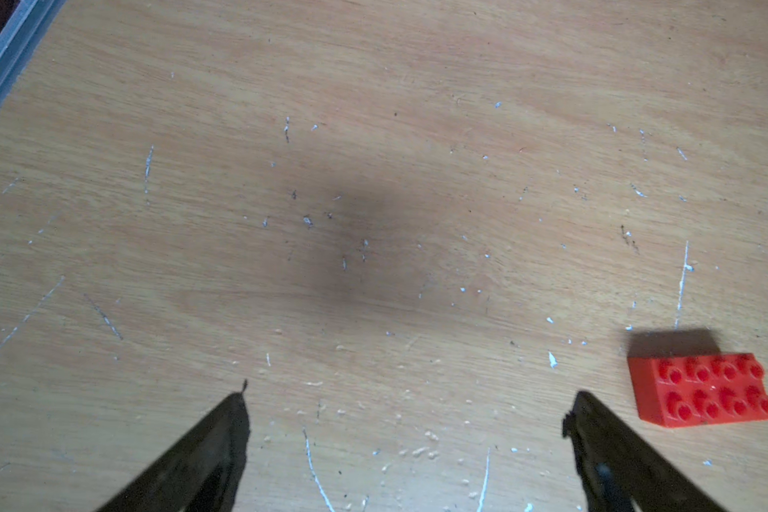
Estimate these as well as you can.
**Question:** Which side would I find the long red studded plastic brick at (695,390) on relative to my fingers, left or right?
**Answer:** The answer is right.

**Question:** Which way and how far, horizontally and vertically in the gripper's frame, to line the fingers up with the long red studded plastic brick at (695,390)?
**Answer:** The gripper should go 160 mm right and 73 mm down.

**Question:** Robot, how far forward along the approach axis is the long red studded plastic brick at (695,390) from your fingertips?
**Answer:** Approximately 62 mm.

